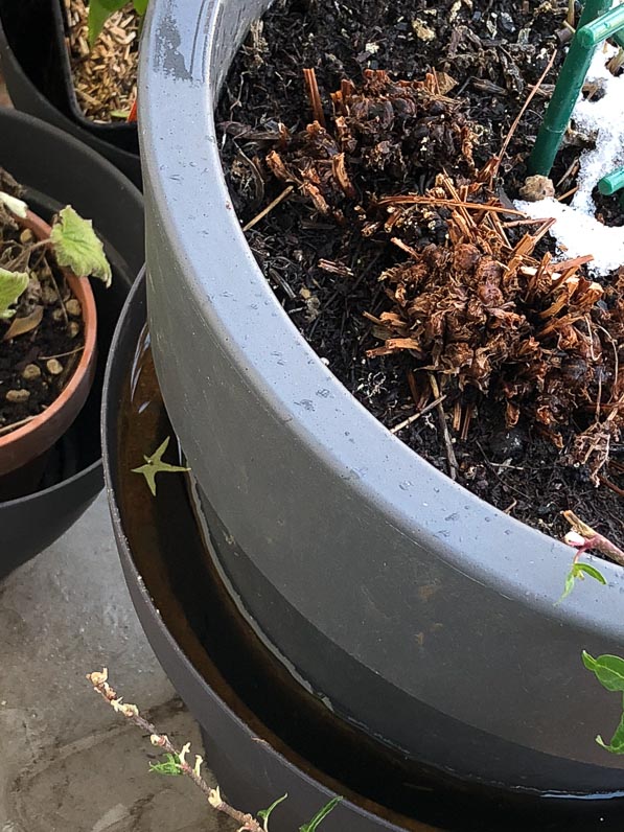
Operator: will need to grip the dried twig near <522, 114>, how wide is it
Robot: 0.2 centimeters
